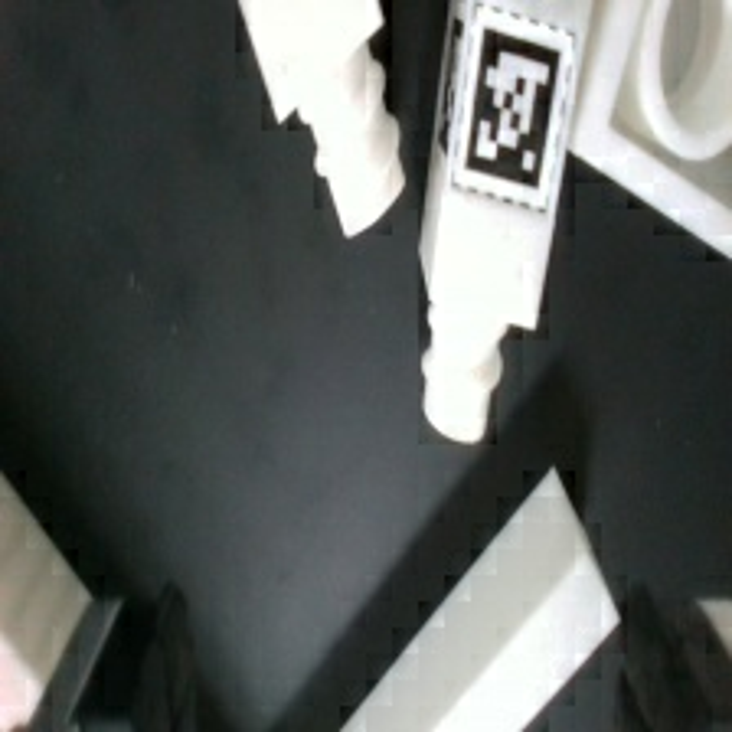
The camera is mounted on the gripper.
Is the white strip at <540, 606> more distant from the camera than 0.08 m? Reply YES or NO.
YES.
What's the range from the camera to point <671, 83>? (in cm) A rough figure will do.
16 cm or so.
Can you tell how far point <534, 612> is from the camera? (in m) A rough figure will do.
Somewhere near 0.17 m.
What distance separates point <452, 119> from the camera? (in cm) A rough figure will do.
Somewhere near 14 cm.
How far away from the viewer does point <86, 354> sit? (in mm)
Maybe 177 mm.
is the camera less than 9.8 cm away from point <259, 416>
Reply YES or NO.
NO.
